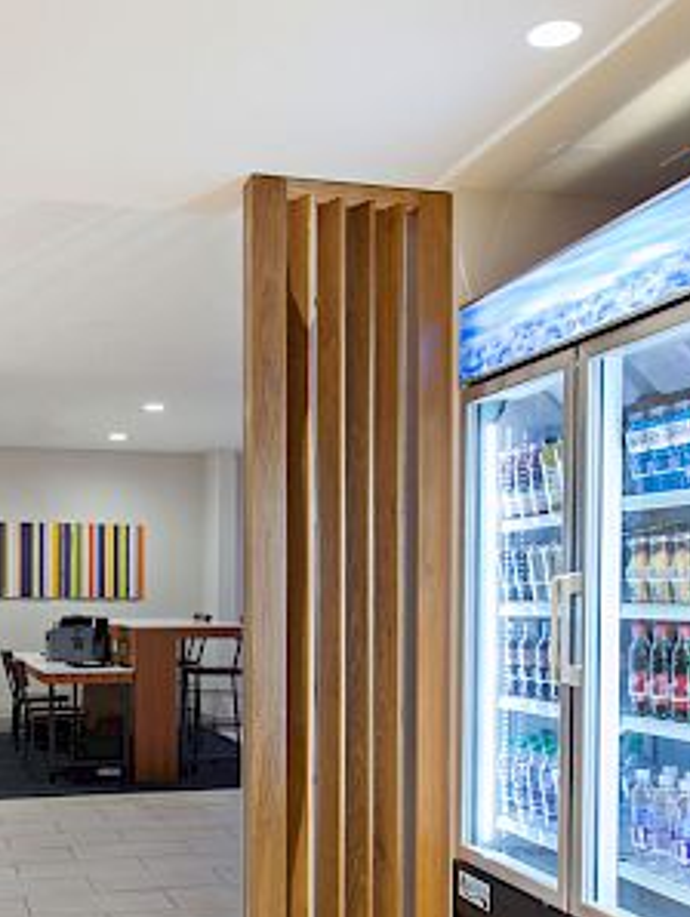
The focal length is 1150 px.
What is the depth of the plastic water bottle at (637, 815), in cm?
287.1
